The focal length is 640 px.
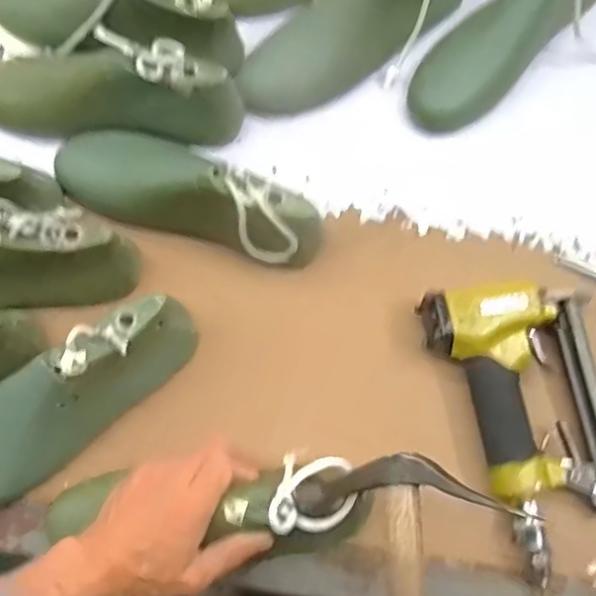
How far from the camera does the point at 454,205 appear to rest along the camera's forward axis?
587 millimetres

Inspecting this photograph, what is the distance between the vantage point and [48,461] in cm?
50.7

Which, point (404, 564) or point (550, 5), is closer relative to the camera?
point (404, 564)

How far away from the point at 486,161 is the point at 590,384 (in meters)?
0.23

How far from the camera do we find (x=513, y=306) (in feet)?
1.67

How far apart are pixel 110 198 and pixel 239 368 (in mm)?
206

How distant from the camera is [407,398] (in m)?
0.52

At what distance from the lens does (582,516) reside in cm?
48.9

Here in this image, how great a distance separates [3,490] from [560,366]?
0.46 meters

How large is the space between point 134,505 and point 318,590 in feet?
0.53

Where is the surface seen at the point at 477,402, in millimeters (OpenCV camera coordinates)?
(145, 86, 507)

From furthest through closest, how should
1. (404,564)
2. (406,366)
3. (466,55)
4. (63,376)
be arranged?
(466,55) → (406,366) → (63,376) → (404,564)

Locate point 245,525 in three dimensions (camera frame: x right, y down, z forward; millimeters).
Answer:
(-37, 160, 438)

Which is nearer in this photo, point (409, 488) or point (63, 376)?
point (409, 488)

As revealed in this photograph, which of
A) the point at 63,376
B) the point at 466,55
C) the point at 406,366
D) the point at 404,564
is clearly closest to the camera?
the point at 404,564

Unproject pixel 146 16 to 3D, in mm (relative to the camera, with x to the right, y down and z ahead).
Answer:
(-130, -241, 564)

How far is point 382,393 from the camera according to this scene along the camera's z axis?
528mm

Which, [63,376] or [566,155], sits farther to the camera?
[566,155]

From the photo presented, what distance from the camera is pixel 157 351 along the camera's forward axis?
50.9 centimetres

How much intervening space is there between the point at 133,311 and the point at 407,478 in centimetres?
24.3

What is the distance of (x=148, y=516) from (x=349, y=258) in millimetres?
279

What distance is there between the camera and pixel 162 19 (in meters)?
0.56

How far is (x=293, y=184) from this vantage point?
0.60 metres
